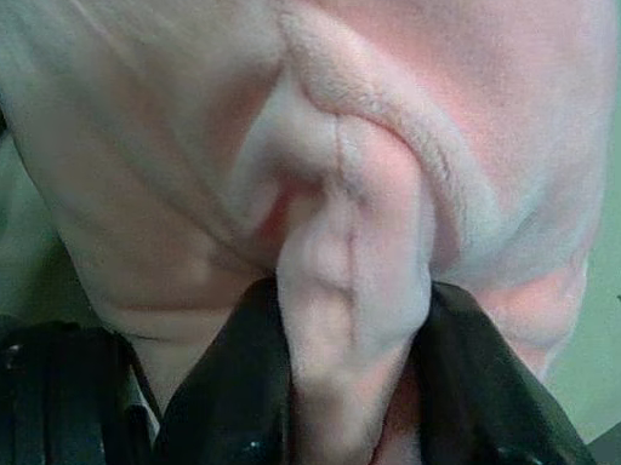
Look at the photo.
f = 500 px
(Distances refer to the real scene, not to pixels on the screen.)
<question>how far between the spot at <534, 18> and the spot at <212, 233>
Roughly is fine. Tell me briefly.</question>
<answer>Estimated: 6 centimetres.</answer>
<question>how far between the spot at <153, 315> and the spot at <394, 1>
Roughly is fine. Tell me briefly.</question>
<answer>Estimated: 9 centimetres.</answer>
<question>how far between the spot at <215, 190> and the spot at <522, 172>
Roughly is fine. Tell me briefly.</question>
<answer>Estimated: 5 centimetres.</answer>
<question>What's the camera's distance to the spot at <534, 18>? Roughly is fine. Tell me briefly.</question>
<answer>About 7 centimetres from the camera.</answer>
